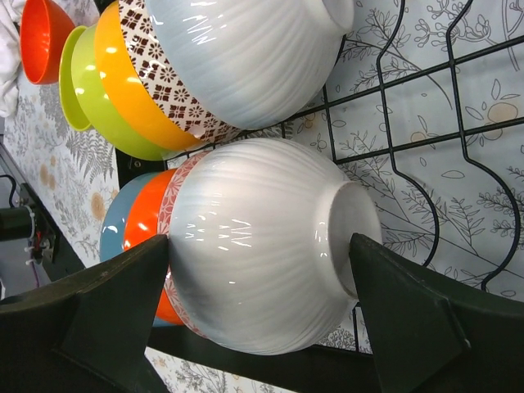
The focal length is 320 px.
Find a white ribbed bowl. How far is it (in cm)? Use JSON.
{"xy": [266, 216], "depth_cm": 12.9}
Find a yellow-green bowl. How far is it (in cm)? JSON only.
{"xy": [99, 110], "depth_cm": 21.0}
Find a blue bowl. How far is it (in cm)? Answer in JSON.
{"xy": [111, 237], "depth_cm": 19.6}
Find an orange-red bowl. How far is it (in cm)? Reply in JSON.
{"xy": [38, 49], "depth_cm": 45.1}
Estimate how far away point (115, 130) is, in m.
0.22
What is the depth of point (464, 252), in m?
0.18
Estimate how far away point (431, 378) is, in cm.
7.7
